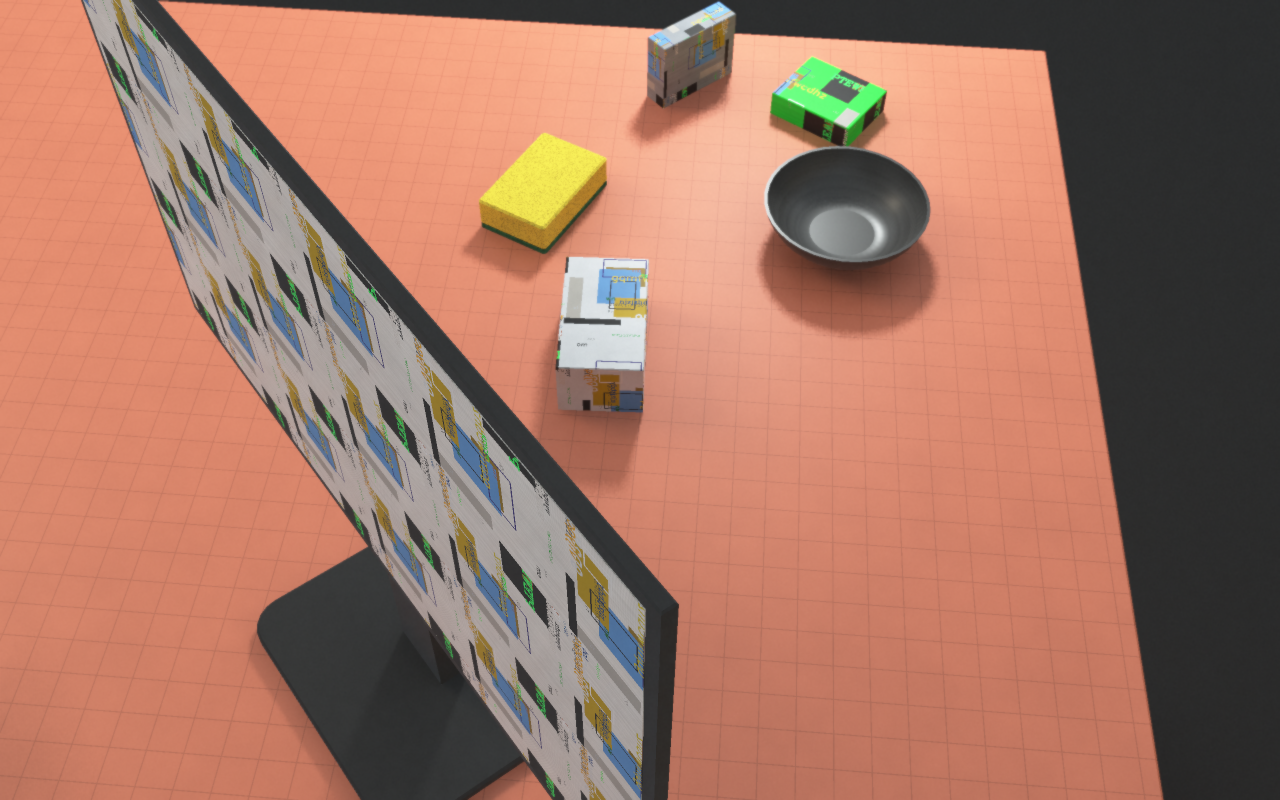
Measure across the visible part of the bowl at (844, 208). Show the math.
Actual size ≈ 15.2 cm
Edge pixels: (766, 208), (929, 208)
Size in pixels = 929 - 766 = 163 px
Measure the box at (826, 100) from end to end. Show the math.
Actual size ≈ 9.9 cm
Edge pixels: (785, 81), (871, 122)
Size in pixels = √((871 - 785)² + (122 - 81)²) = 95 px
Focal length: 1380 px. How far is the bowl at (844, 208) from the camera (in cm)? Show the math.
Depth = focal length × actual size / size in pixels = 1380 × 15.2 / 163 = 128.7 cm
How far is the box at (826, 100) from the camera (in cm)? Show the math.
Depth = focal length × actual size / size in pixels = 1380 × 9.9 / 95 = 143.8 cm
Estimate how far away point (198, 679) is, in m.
1.024
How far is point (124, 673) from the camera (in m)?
1.026
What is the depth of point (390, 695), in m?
1.006
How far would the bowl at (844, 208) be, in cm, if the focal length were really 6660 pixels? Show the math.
Depth = focal length × actual size / size in pixels = 6660 × 15.2 / 163 = 621.1 cm
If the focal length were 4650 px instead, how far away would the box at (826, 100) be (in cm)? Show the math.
Depth = focal length × actual size / size in pixels = 4650 × 9.9 / 95 = 484.6 cm
